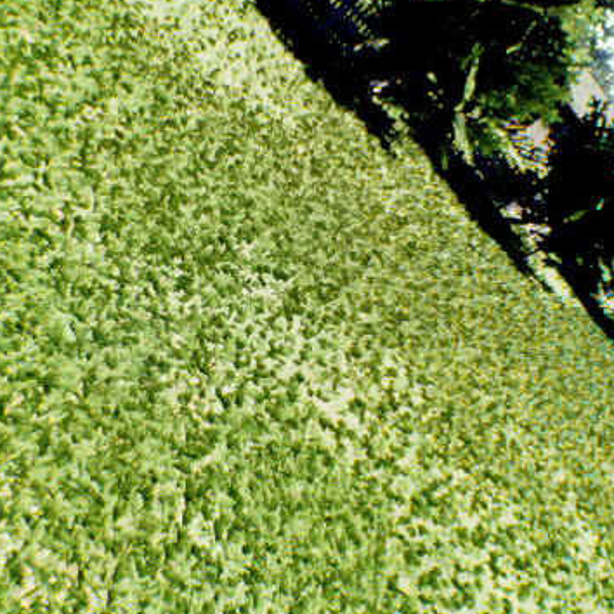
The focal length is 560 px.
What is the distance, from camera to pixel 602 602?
7829 millimetres

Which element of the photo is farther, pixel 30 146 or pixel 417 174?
pixel 417 174

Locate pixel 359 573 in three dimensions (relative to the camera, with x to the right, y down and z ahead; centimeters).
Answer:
(37, 204, 448)

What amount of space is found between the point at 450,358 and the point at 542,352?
5393 millimetres

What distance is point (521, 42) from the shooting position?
36.3 feet

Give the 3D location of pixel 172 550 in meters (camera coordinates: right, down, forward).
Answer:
(-0.81, 1.43, 3.29)

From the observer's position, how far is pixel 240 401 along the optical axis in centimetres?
444

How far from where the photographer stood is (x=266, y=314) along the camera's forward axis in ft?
18.0

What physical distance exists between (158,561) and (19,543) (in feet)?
2.67

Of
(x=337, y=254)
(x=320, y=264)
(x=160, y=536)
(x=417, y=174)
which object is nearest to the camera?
(x=160, y=536)

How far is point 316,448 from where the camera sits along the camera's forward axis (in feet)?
16.1

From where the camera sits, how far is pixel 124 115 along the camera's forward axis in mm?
5288

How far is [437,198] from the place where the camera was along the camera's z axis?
1397 centimetres

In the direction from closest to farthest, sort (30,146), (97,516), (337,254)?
(97,516), (30,146), (337,254)

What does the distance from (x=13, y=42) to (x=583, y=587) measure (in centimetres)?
897

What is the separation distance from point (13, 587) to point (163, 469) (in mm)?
1160

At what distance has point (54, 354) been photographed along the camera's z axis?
329cm

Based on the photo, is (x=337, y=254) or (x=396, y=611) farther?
(x=337, y=254)

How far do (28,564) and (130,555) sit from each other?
22.8 inches

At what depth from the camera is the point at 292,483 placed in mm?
4416

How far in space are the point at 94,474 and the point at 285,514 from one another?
159 centimetres

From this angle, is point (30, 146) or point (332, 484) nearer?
point (30, 146)

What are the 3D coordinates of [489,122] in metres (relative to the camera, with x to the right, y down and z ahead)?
(3.63, -3.78, 11.59)
